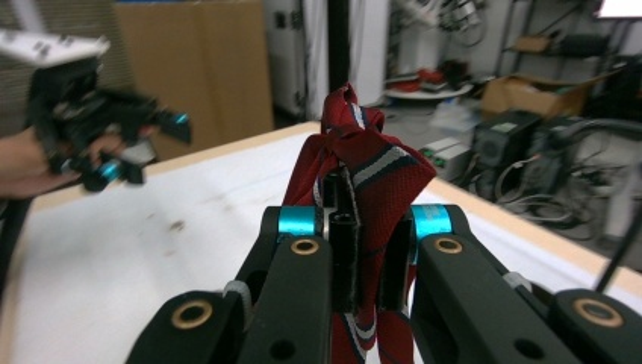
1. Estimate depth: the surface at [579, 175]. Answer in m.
1.733 meters.
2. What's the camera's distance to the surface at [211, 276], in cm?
36.4 centimeters.
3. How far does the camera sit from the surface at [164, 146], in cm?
183.8 centimeters.
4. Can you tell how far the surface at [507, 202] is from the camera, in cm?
157.4 centimeters.
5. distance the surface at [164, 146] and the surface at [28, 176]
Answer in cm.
166.9 centimeters.
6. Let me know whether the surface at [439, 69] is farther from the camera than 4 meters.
No.
